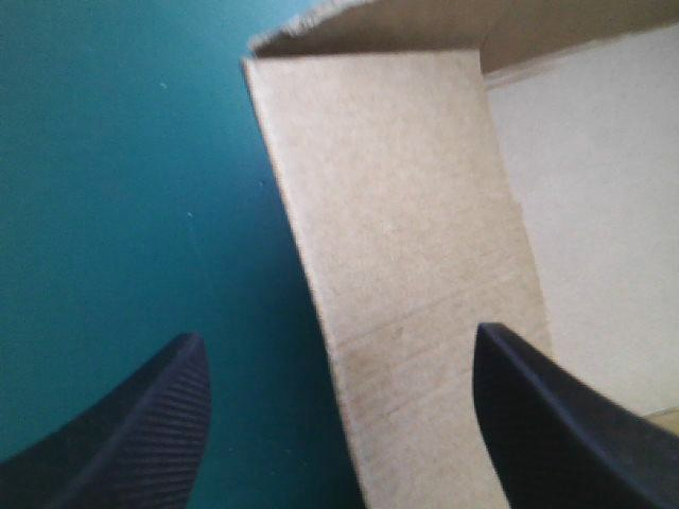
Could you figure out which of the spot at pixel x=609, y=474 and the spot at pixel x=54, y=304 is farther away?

The spot at pixel x=54, y=304

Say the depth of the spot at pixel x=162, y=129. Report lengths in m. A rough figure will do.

0.27 m

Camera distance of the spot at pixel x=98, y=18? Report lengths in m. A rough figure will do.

0.27 m

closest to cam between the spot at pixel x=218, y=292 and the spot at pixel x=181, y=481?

The spot at pixel x=181, y=481

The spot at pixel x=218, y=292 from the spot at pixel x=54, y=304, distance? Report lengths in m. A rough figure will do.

0.08 m

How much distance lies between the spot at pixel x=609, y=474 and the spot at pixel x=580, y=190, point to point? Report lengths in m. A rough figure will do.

0.23 m

